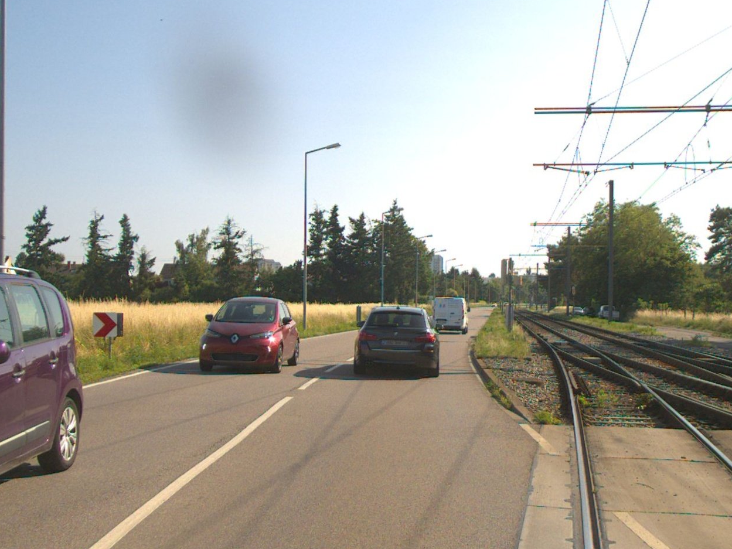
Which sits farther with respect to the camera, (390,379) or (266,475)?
(390,379)

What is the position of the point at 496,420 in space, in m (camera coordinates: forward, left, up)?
(12.41, -1.72, -1.84)

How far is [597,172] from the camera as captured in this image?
29352mm

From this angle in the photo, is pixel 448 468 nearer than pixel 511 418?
Yes

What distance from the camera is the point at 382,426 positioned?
1153 cm

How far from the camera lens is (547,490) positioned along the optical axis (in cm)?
770

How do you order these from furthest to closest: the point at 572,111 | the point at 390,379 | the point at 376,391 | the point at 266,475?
the point at 572,111 → the point at 390,379 → the point at 376,391 → the point at 266,475

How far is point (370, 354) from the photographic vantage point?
19386mm

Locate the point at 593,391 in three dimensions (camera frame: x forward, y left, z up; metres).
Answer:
(18.92, -4.60, -2.25)

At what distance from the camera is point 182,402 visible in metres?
13.7

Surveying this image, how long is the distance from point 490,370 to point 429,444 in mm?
11668

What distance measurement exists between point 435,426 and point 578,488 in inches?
156

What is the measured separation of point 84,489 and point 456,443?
427cm

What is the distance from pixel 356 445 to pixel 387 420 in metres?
2.24

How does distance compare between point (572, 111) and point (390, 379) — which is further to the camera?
point (572, 111)

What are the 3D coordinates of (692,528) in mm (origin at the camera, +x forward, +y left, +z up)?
(6478, -2266, -1684)

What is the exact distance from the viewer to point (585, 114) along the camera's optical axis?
97.0 feet

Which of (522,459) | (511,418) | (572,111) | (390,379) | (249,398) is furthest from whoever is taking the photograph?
(572,111)

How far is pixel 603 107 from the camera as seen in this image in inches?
1158

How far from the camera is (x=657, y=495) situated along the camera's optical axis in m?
7.60

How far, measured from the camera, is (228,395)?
1489cm

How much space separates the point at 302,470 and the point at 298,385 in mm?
8757

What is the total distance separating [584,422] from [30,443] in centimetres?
875
